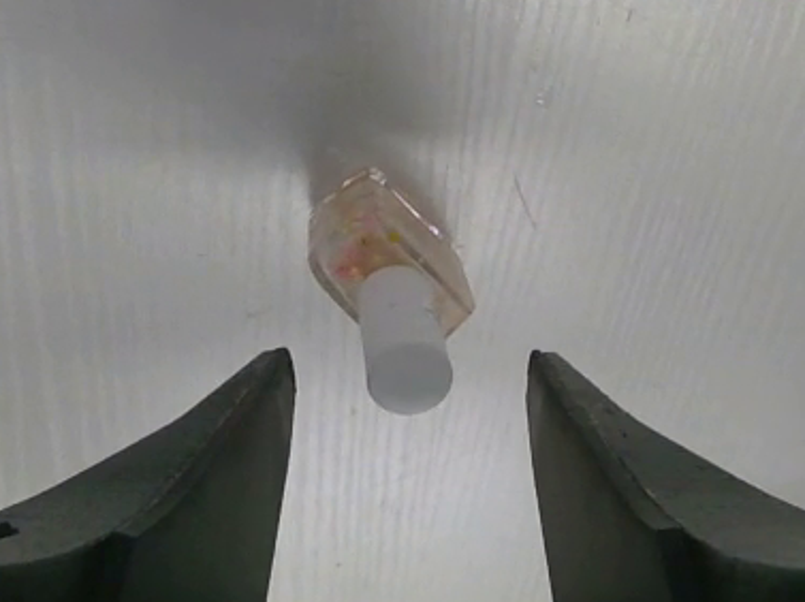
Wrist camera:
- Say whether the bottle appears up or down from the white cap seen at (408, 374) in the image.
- Up
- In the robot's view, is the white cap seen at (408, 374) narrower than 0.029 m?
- Yep
